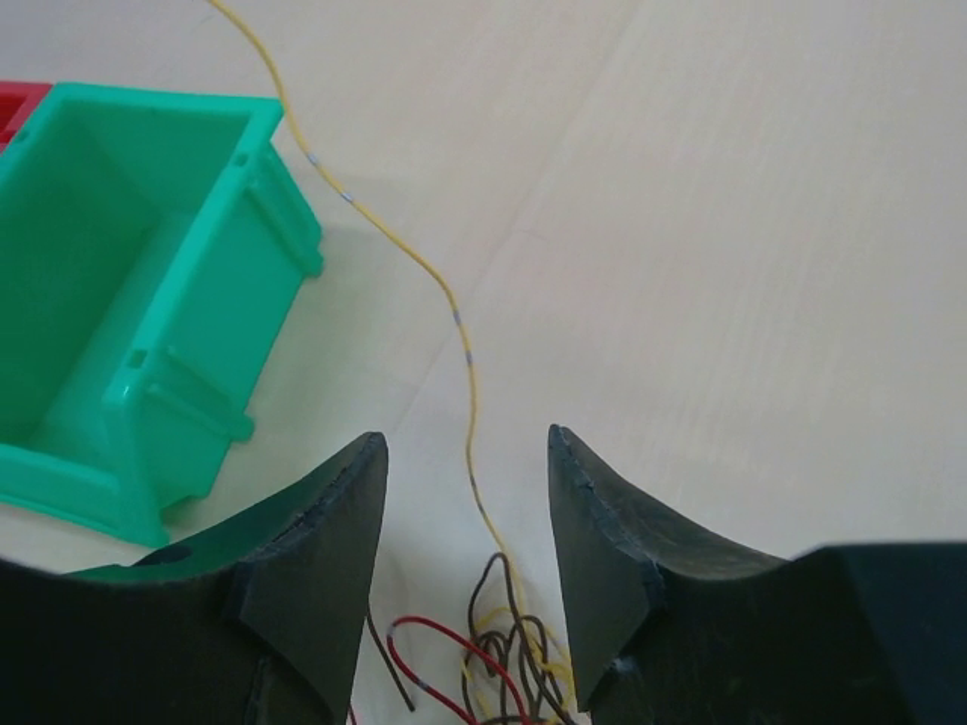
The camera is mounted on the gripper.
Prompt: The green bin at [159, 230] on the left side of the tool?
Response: Yes.

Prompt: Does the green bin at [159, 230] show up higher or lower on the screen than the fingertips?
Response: Higher.

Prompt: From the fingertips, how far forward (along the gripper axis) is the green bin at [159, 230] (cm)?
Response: 18.8

